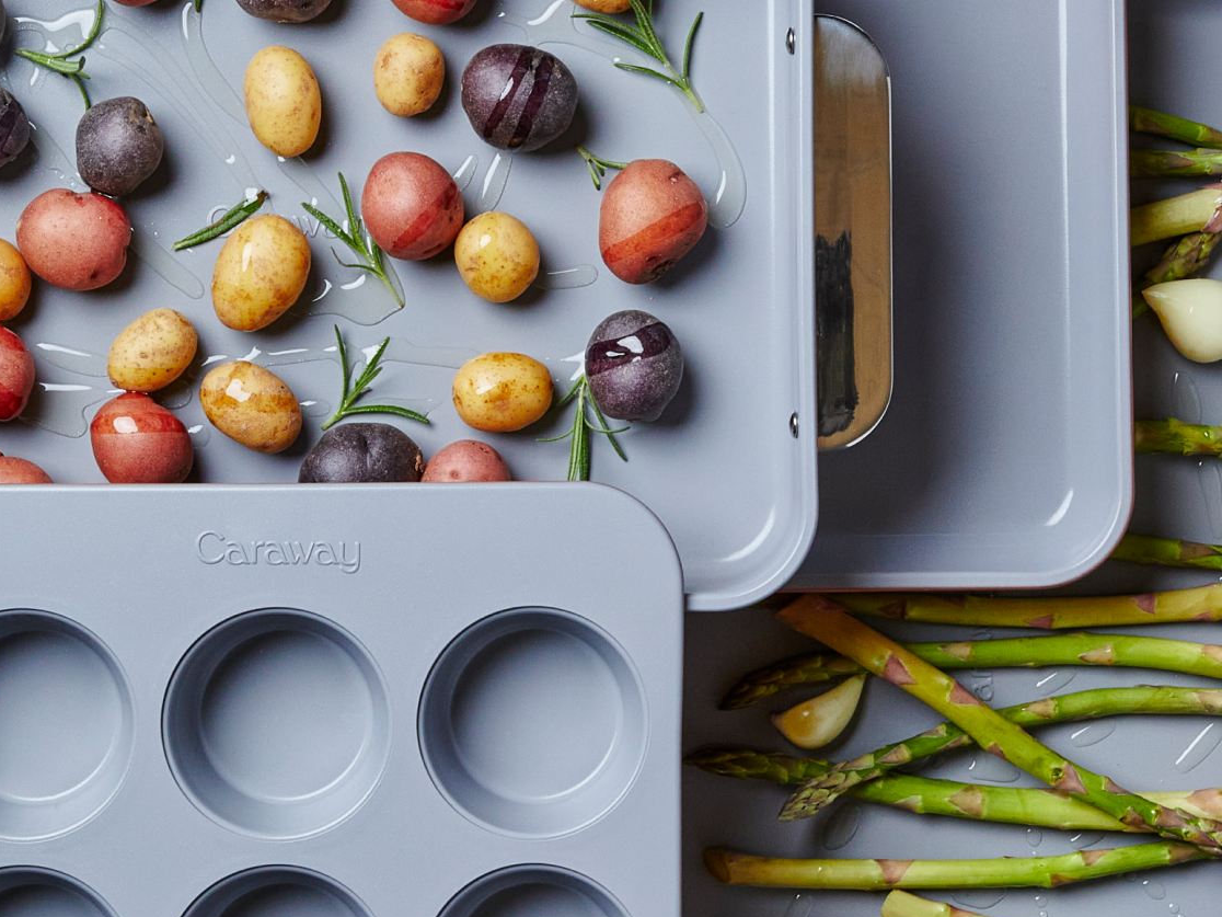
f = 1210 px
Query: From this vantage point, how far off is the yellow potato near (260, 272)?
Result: I'd say 0.382 m.
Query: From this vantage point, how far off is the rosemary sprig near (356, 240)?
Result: I'd say 0.395 m.
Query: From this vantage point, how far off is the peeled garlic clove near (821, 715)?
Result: I'd say 0.458 m.
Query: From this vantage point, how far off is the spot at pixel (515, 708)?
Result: I'd say 0.376 m.
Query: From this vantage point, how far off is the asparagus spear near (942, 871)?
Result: I'd say 0.458 m.
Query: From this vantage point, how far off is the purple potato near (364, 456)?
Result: I'd say 0.382 m.
